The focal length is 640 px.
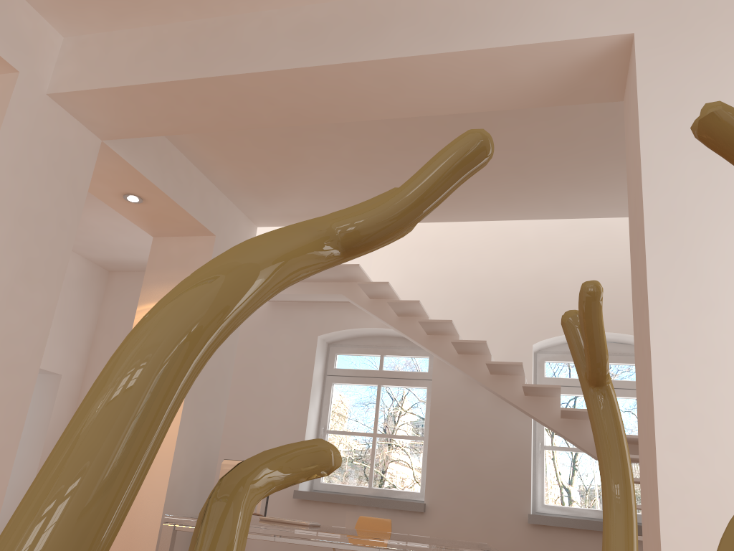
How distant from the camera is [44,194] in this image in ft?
12.0

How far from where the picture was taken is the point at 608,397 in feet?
0.86

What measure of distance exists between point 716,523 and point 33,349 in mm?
3393

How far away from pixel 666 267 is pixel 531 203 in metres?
2.90

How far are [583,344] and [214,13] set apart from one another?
3661 mm

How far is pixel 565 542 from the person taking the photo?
5.66 m

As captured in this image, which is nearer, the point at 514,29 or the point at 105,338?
the point at 514,29

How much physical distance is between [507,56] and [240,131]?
89.2 inches

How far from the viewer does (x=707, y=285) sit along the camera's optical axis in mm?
2321

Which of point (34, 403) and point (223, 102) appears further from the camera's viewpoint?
point (34, 403)

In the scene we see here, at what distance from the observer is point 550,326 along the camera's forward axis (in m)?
6.36

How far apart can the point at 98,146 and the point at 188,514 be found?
2.92 metres

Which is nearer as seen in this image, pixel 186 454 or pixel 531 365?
pixel 186 454

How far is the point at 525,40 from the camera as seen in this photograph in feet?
9.53

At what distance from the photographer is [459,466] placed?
6.13 meters

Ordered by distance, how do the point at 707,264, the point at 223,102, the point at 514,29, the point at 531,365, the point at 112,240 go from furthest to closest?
the point at 112,240 > the point at 531,365 > the point at 223,102 > the point at 514,29 > the point at 707,264

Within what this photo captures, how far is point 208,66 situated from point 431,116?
4.95 feet

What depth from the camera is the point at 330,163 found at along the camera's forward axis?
4.93 m

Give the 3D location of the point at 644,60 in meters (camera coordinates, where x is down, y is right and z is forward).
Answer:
(-0.91, 1.18, 2.71)

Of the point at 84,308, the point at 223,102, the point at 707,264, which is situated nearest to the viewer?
the point at 707,264

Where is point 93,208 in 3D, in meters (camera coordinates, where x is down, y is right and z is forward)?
(-0.66, -2.67, 6.21)

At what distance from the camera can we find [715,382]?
2.20 metres

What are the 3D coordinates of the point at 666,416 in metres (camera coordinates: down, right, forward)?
(0.49, 1.04, 2.21)
